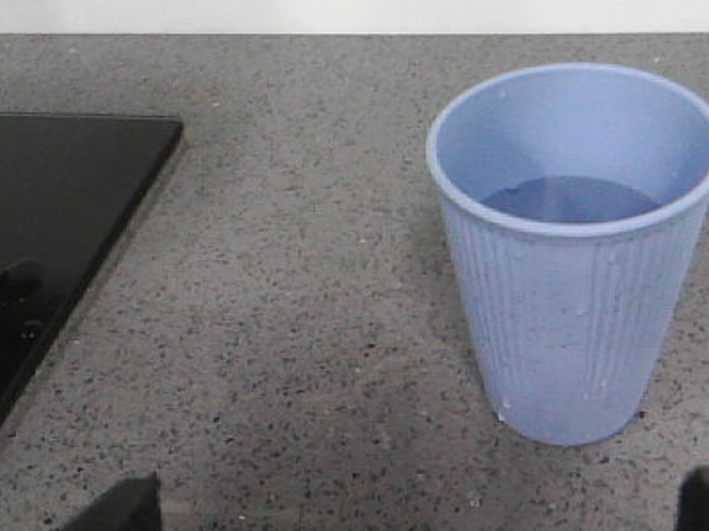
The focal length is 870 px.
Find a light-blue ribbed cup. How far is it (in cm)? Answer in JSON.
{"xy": [567, 298], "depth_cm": 23.3}
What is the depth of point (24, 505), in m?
0.298
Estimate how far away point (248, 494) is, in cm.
29.4
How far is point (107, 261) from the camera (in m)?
0.391
